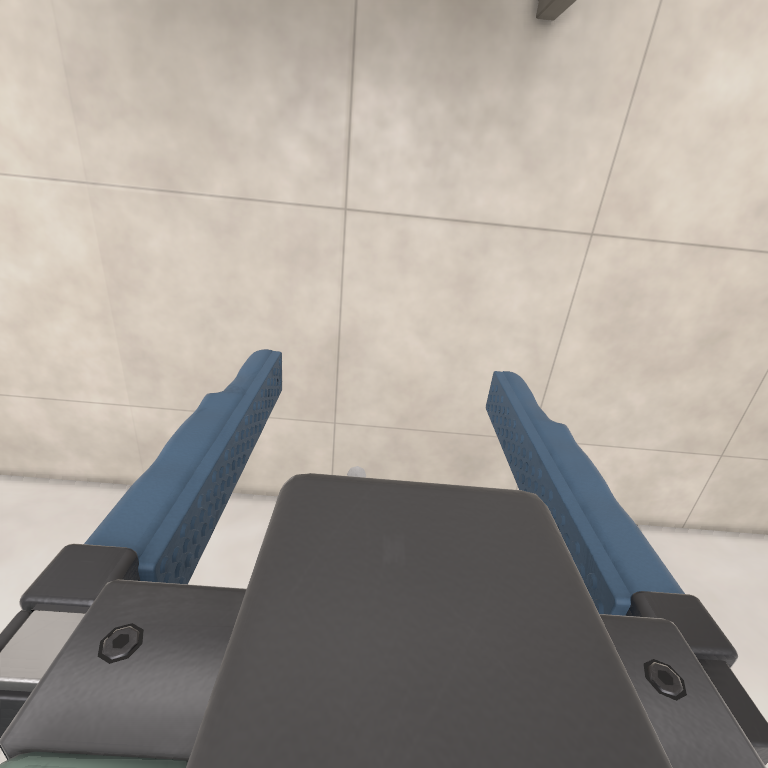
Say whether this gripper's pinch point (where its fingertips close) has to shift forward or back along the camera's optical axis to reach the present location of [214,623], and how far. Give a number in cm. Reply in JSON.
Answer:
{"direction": "back", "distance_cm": 11.4}

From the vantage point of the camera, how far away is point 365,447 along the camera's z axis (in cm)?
132.9

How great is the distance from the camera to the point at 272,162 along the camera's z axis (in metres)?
0.98

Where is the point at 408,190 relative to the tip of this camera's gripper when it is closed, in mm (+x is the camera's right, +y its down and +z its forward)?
(56, -450, 836)

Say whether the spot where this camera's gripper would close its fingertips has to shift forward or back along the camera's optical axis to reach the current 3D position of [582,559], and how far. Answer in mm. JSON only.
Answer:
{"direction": "back", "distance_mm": 79}

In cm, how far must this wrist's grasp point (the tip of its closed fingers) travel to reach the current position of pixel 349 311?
99.0

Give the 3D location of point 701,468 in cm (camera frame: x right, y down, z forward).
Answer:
(99.9, 26.6, 135.4)

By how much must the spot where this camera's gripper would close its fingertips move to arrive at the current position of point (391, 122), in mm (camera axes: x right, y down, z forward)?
(15, -572, 775)

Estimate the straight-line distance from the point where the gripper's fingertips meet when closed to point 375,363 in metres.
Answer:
1.03

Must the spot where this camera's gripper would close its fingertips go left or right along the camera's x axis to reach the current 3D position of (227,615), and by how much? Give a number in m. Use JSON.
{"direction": "left", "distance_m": 0.021}

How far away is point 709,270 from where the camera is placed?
1081 millimetres

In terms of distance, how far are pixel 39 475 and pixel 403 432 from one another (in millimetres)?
1183

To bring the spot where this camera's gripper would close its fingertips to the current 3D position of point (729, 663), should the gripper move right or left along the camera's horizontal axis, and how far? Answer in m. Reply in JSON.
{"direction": "right", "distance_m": 0.054}

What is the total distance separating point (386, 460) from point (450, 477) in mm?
215

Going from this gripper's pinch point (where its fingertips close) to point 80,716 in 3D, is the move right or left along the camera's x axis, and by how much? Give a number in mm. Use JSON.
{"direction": "left", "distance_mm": 33}

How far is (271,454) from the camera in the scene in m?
1.34

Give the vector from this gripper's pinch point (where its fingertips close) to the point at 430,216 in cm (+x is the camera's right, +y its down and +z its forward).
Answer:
(11.0, -39.9, 86.1)

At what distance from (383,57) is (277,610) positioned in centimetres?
110.5

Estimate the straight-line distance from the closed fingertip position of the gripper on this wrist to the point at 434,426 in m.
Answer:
1.14

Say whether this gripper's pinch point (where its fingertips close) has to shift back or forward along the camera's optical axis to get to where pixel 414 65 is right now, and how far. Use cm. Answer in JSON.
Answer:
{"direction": "forward", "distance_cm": 72.9}
